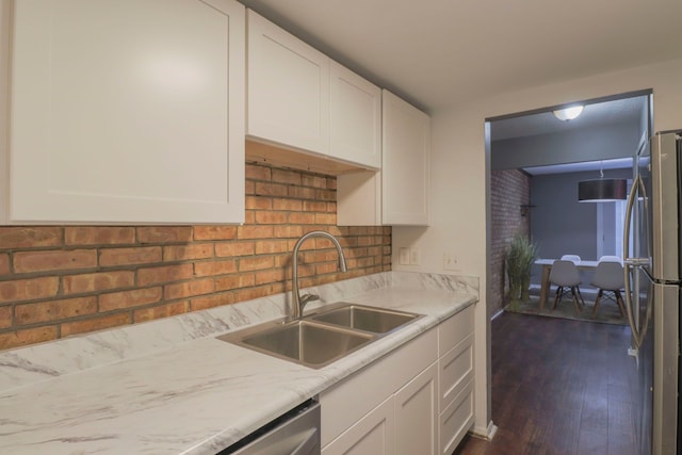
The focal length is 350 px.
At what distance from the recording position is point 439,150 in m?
2.41

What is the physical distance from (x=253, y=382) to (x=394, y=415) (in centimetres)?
68

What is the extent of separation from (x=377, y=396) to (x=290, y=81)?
121cm

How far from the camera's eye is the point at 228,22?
1116 mm

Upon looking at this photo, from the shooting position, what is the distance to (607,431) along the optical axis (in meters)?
2.23

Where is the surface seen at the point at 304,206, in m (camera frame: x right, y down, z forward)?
(-0.20, -0.11, 1.87)

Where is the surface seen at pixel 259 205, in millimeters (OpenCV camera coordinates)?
(-375, -103, 1624)

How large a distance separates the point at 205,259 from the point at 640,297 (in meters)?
1.91

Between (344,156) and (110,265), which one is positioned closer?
(110,265)

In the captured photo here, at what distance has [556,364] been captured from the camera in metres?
3.31

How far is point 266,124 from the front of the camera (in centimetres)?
123

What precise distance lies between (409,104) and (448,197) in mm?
661

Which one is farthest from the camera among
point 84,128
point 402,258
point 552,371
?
point 552,371

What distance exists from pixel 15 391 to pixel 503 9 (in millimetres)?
1949

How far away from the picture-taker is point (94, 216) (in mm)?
827

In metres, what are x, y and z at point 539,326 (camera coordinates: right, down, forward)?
(2.56, 1.28, 4.55)

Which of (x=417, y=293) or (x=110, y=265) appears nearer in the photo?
(x=110, y=265)

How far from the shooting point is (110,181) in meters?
0.86

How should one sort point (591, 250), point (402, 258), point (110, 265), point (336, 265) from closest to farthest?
point (110, 265) < point (336, 265) < point (402, 258) < point (591, 250)

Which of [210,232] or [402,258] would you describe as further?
[402,258]

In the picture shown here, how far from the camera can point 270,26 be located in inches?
49.5

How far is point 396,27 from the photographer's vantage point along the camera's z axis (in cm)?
144

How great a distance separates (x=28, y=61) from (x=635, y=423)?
10.9ft
